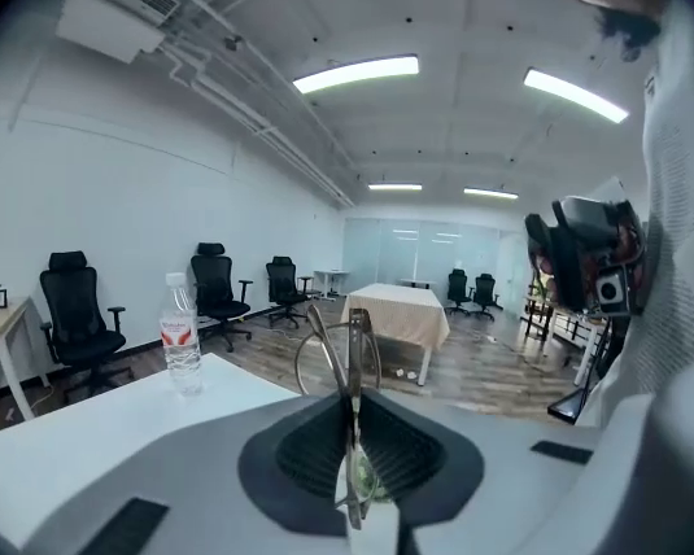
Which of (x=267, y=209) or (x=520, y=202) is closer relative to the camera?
(x=267, y=209)

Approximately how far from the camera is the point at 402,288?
2.616 meters

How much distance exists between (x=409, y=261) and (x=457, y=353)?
3.453 meters

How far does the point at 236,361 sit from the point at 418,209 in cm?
552.4

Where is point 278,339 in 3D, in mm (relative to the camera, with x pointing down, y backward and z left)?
(825, -2476, 932)

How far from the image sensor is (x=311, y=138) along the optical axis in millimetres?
3775

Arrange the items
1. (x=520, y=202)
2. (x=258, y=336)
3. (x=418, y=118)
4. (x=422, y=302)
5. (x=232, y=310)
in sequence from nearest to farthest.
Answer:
(x=422, y=302)
(x=232, y=310)
(x=258, y=336)
(x=418, y=118)
(x=520, y=202)

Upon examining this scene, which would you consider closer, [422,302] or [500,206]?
[422,302]

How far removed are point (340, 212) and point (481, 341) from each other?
17.250ft

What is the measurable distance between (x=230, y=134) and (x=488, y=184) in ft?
19.842

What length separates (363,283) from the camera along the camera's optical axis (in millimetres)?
5910

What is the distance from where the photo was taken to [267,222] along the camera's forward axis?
10.949ft

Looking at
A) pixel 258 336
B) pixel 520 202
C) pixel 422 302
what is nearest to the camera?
pixel 422 302

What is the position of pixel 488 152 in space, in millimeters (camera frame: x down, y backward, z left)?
(-2819, -3361, -3072)

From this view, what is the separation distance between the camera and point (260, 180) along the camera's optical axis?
301.5cm

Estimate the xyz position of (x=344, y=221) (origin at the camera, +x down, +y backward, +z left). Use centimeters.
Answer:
(-179.9, -611.3, 8.5)

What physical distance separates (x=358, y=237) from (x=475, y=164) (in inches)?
146.67

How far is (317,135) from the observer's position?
3690mm

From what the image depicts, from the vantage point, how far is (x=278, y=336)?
255.1 cm

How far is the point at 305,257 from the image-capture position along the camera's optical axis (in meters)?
4.637

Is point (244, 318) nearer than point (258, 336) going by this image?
No

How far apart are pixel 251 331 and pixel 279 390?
2617 mm

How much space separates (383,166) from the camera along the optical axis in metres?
4.588
